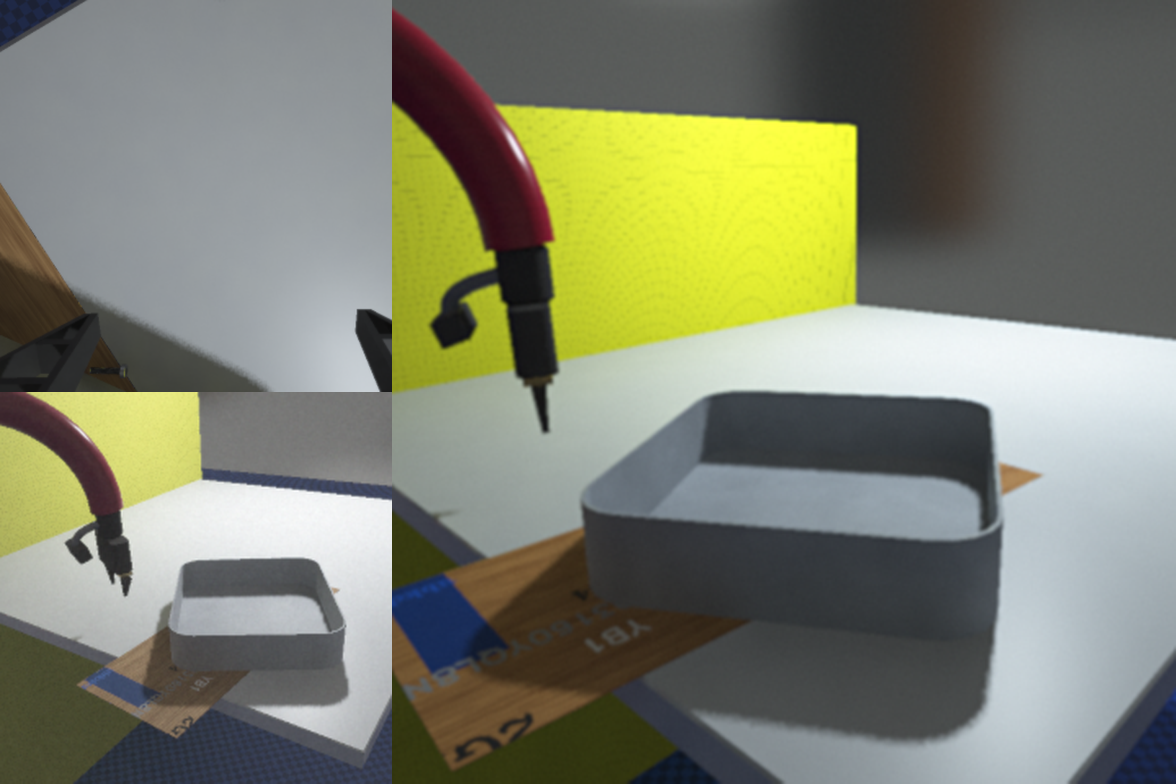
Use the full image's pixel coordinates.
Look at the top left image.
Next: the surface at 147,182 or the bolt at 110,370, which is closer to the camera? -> surface at 147,182
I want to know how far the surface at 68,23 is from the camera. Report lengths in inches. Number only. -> 5.5
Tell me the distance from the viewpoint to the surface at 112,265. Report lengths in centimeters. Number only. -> 16.9
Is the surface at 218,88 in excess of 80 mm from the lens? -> yes
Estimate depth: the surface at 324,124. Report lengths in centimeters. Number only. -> 14.2
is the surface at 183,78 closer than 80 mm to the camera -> no
